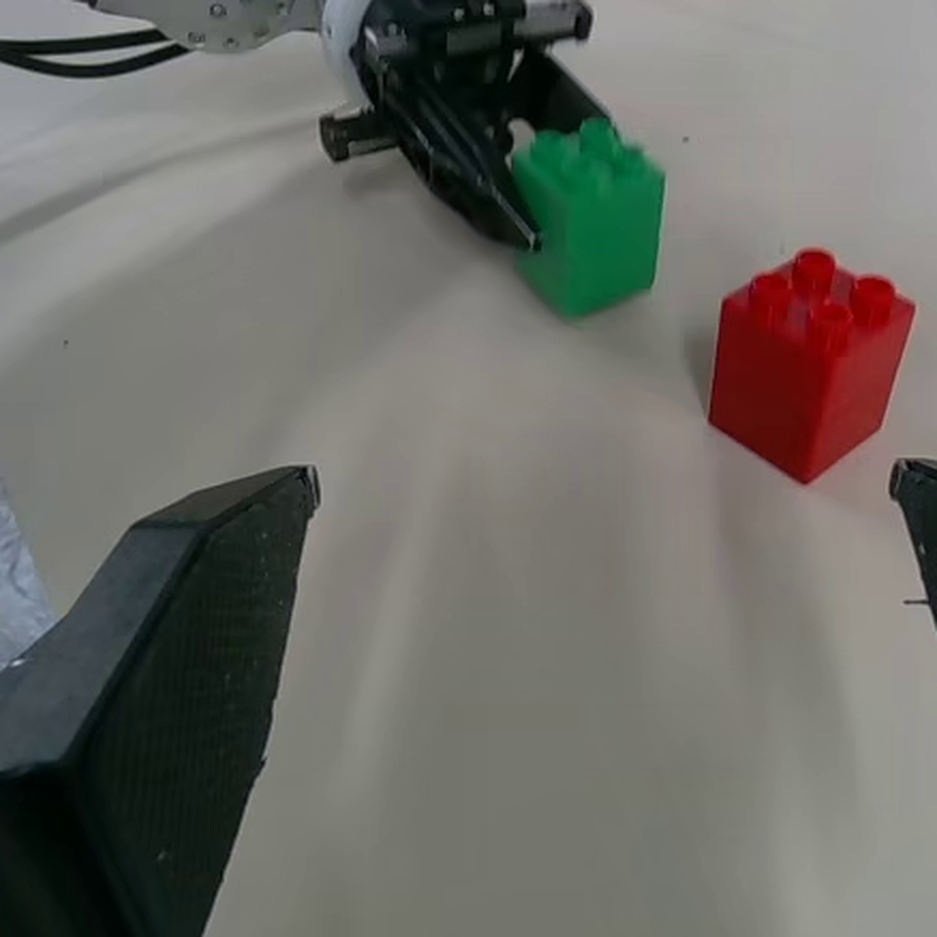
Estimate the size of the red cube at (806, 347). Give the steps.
Actual span ~ 4.9 cm
Edges: (772, 463), (833, 260)
Apparent span = sqrt((833 - 772)**2 + (463 - 260)**2) = 212 px
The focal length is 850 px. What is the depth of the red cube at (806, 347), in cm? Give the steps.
Depth = focal length * actual span / apparent span = 850 * 4.9 / 212 = 19.6 cm
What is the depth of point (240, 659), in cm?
7.8
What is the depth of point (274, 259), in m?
0.28
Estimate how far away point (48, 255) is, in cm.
28.3
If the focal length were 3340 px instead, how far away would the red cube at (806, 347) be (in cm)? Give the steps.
Depth = focal length * actual span / apparent span = 3340 * 4.9 / 212 = 77.2 cm
